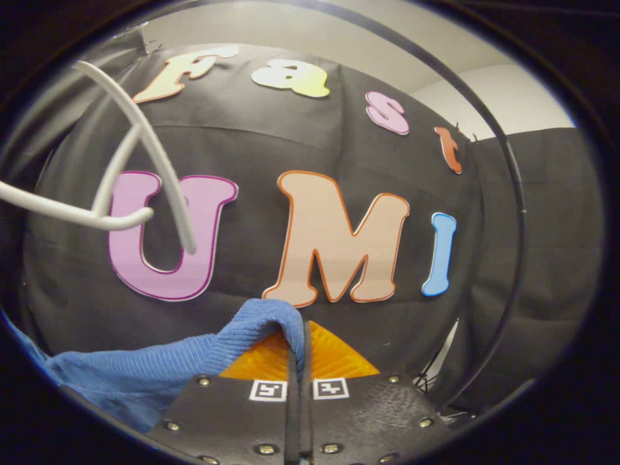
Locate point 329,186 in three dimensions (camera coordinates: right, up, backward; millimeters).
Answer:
(42, 110, -423)

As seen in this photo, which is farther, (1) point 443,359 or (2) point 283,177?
(1) point 443,359

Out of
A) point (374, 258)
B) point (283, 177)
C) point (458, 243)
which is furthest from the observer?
point (458, 243)

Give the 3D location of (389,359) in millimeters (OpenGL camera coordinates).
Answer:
(240, -417, -465)

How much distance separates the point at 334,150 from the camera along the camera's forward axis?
0.45 meters

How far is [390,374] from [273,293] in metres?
0.33

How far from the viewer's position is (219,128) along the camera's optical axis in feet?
1.20

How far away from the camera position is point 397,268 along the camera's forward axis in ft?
1.60

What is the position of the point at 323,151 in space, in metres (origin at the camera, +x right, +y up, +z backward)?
(0.034, 0.211, -0.442)

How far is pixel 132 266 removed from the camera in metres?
0.29

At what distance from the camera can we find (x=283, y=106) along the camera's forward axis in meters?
0.43

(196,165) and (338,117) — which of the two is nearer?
(196,165)

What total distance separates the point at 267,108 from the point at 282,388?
0.55 metres

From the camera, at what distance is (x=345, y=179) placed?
451 mm

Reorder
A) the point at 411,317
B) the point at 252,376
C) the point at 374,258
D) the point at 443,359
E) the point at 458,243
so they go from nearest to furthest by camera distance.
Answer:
the point at 252,376
the point at 374,258
the point at 411,317
the point at 458,243
the point at 443,359

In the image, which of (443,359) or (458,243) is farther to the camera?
(443,359)

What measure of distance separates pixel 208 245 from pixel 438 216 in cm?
66.3

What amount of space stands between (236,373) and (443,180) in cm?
83.8

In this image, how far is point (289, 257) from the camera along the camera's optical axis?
15.11 inches

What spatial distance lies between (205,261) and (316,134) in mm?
402

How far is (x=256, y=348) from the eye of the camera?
0.09m

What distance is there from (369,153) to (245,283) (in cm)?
46.7

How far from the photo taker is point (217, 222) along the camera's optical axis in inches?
13.76
